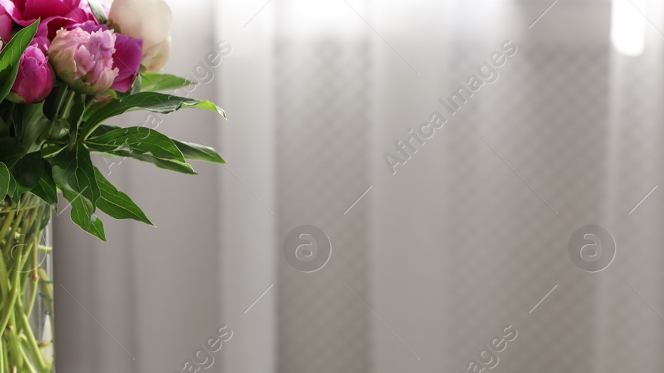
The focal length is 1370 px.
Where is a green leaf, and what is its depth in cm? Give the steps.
Location: (142, 104)
Opposite edges: (85, 114), (219, 107)
Span in the image = sqrt((219 - 85)**2 + (114 - 107)**2) = 134 px
Real span ~ 11.6 cm
Depth = focal length * real span / span in the image = 1370 * 11.6 / 134 = 118.6 cm
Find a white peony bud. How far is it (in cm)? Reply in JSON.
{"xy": [145, 25], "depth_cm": 119.7}
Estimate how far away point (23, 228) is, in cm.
120.8
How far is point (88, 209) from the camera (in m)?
1.168
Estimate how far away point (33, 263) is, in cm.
121.7
